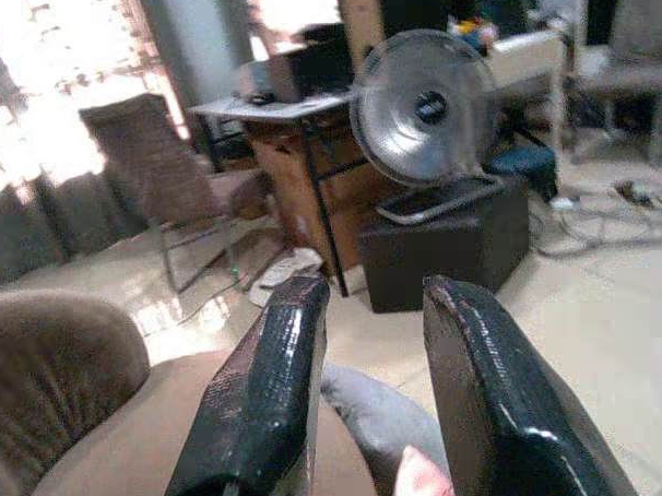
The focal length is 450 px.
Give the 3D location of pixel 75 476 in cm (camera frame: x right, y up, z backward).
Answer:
(-36.8, -33.1, -64.9)

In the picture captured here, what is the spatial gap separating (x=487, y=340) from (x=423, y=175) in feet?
4.03

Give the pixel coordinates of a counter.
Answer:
(282, 108)

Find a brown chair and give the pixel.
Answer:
(162, 168)

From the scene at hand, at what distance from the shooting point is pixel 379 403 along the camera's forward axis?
73.7cm

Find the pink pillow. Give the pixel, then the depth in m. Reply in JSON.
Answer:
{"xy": [423, 492], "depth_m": 0.547}

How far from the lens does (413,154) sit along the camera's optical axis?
1.24 meters

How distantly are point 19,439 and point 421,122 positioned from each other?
109.7 centimetres

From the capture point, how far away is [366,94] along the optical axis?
1211 mm

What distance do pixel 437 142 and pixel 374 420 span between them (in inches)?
32.37

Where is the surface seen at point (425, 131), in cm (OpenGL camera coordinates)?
(26.3, 32.3, -123.3)

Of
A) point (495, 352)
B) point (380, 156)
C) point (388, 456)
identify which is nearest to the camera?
point (495, 352)

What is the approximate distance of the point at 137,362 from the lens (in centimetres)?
85.8

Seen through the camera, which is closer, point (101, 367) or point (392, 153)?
point (101, 367)

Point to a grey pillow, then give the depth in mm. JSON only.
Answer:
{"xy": [379, 420], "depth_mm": 703}

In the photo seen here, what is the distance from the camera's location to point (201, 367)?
81.5 centimetres

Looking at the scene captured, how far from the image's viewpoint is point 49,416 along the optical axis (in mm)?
729

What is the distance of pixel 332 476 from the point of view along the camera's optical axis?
585mm

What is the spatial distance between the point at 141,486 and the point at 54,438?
24.5 cm

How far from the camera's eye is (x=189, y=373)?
0.81m

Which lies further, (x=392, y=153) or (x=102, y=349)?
(x=392, y=153)
